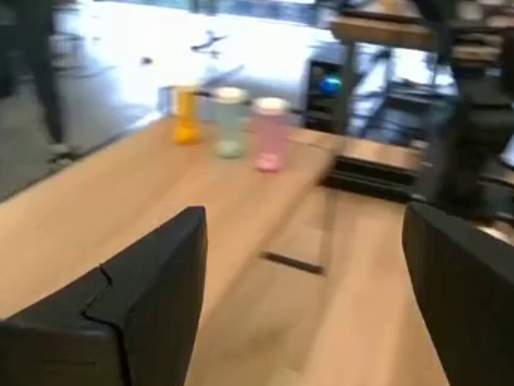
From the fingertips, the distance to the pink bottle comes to 0.31 m.
